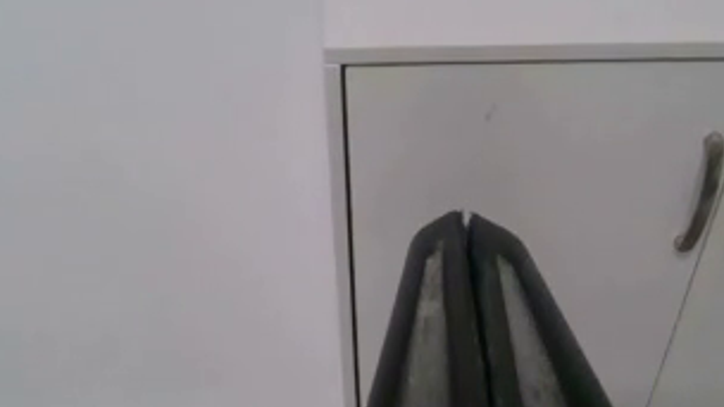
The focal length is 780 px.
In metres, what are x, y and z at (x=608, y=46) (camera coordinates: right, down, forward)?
(0.149, -0.094, 0.472)

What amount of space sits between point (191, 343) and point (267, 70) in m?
0.425

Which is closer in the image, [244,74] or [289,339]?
[244,74]

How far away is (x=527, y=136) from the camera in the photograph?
508mm

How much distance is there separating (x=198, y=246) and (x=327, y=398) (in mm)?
328

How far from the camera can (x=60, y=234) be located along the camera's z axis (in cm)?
94.3

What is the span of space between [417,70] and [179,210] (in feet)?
1.700

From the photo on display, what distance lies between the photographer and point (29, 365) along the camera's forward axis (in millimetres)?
1076

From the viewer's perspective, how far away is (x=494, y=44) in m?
0.469

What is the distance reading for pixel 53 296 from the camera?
1.001m

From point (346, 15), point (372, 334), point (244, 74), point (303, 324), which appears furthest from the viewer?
point (303, 324)

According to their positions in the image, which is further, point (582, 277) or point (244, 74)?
point (244, 74)

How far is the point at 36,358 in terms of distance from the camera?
1.070m

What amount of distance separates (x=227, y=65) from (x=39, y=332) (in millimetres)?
478

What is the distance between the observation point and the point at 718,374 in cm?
67.4

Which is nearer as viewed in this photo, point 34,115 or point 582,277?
point 582,277

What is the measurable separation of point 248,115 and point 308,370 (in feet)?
1.359

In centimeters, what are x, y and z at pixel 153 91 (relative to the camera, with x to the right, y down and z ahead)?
(-21.5, -11.4, 83.5)

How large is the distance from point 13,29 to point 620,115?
59.4 centimetres

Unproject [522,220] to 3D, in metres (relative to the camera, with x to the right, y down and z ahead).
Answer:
(0.114, 0.013, 0.549)

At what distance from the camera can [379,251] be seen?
1.829 ft

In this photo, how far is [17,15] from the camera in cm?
78.6

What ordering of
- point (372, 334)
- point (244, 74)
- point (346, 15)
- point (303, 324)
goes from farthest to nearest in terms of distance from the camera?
point (303, 324), point (244, 74), point (372, 334), point (346, 15)
